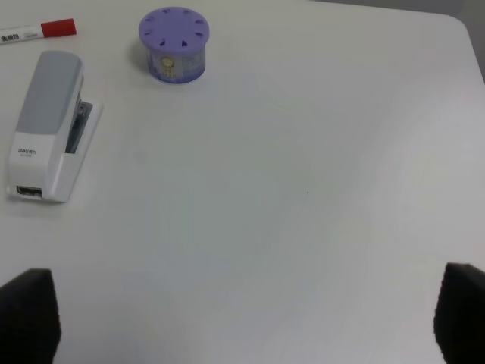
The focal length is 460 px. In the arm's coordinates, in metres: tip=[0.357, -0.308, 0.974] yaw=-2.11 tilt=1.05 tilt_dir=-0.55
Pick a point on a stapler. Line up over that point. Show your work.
Stapler: at (56, 127)
Where the gripper would land: below the image
Error right in the image: about -0.157 m
Error up in the image: about 0.230 m
Image right, in the arm's axes = (cos(yaw), sin(yaw)) = (cos(-2.11), sin(-2.11)) = (-0.513, -0.858)
Image up, in the arm's axes = (-sin(yaw), cos(yaw)) = (0.858, -0.513)
Move = error right * image right + error up * image up = -0.157 * (-0.513, -0.858) + 0.230 * (0.858, -0.513) = (0.278, 0.017) m
Goal = tip + move = (0.357, -0.308) + (0.278, 0.017) = (0.635, -0.291) m
Length of the move = sqrt(0.278^2 + 0.017^2) = 0.279 m
Lined up already (within 0.02 m)? 0.279 >= 0.02, so no
